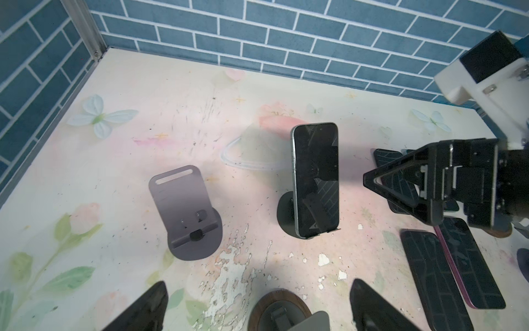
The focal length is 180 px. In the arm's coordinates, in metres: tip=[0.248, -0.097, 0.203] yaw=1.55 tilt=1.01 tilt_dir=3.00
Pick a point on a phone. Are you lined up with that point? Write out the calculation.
Phone: pixel (315, 138)
Going straight down, the gripper lands at: (229, 295)
Offset right in the picture ≈ 0.094 m
Offset up in the picture ≈ 0.168 m
Picture right, in the arm's axes = (cos(yaw), sin(yaw)) = (cos(1.55), sin(1.55)) = (0.021, 1.000)
Picture up, in the arm's axes = (-sin(yaw), cos(yaw)) = (-1.000, 0.021)
Move = offset right * picture right + offset up * picture up = 0.094 * (0.021, 1.000) + 0.168 * (-1.000, 0.021) = (-0.166, 0.098) m
Target = tip + move = (0.248, -0.097) + (-0.166, 0.098) = (0.082, 0.001) m
Length of the move = sqrt((-0.166)^2 + 0.098^2) = 0.193 m
Lined up (within 0.02 m)? 0.193 >= 0.02, so no
